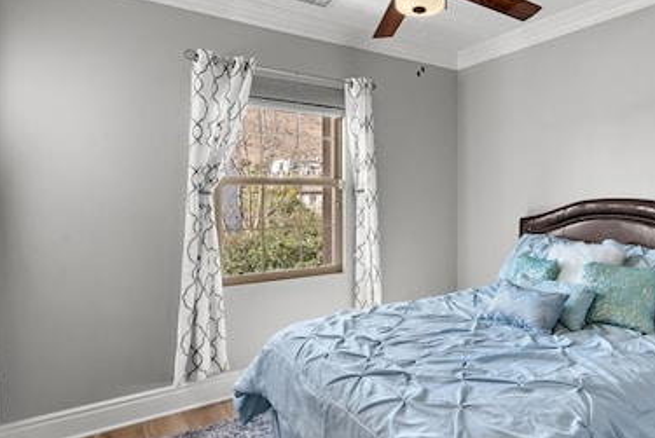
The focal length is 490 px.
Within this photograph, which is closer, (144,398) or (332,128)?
(144,398)

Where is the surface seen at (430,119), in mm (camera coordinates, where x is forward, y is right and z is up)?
(4223, 930, 888)

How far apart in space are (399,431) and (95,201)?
235cm

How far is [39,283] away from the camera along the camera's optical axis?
304 cm

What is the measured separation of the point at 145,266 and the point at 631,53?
338 cm

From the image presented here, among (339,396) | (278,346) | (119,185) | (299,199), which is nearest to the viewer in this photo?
(339,396)

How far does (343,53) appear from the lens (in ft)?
12.6

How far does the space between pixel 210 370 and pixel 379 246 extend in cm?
150

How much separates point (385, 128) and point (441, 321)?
79.0 inches

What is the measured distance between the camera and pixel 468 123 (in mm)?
4247

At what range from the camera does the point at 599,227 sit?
3.00 meters

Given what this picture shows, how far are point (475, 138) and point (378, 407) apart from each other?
3.06 meters

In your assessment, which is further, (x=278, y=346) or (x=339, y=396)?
(x=278, y=346)

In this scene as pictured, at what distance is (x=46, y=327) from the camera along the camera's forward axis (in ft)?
10.1

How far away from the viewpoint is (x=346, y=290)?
13.1 feet

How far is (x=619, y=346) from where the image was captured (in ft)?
6.46

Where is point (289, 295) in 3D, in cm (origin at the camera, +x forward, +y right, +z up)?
(377, -25, -56)

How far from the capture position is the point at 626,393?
1.58m

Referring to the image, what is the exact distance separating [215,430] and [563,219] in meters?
2.62

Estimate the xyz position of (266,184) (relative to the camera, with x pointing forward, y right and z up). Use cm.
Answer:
(371, -41, 26)

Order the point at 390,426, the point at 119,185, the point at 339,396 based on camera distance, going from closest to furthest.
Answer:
the point at 390,426 → the point at 339,396 → the point at 119,185

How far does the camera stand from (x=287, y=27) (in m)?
3.58

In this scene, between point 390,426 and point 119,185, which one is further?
point 119,185
